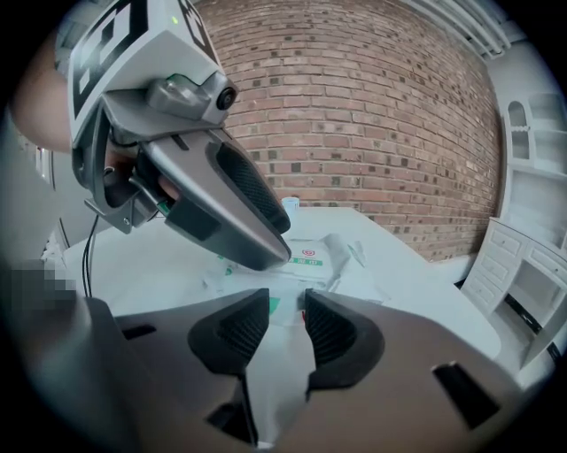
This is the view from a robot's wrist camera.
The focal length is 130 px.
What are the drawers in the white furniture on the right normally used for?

Storing things

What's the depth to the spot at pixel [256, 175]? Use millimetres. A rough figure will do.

124 mm

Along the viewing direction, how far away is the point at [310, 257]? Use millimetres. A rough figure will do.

143 mm

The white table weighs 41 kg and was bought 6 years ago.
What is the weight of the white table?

The white table weighs 41 kg.

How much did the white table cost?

Can't tell from the photo

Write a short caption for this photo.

Grippers at a white table by a brick wall

